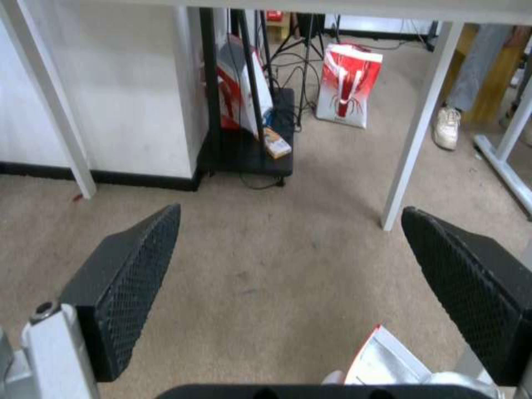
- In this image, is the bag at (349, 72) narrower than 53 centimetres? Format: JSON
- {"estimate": true}
